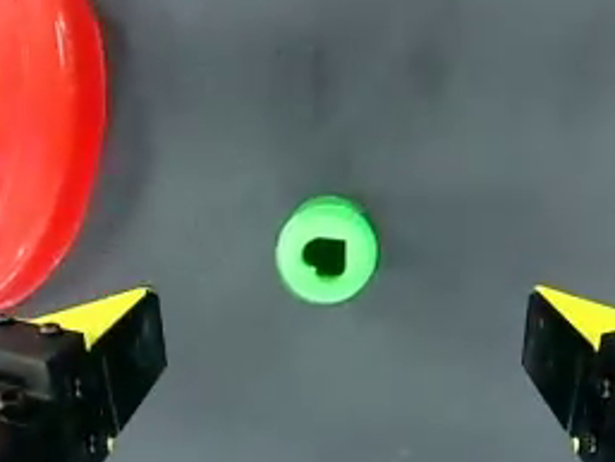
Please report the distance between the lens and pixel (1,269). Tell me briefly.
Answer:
The depth is 164 mm.
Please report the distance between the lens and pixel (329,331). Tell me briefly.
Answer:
The depth is 174 mm.
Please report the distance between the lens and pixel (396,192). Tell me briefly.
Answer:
The depth is 167 mm.
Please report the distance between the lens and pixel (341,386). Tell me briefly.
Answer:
The depth is 175 mm.
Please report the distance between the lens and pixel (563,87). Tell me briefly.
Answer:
The depth is 157 mm.
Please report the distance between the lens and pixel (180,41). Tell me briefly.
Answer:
The depth is 169 mm.
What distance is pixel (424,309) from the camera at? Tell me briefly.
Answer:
Somewhere near 170 mm.
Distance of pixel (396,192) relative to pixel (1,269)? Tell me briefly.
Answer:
Approximately 146 mm.
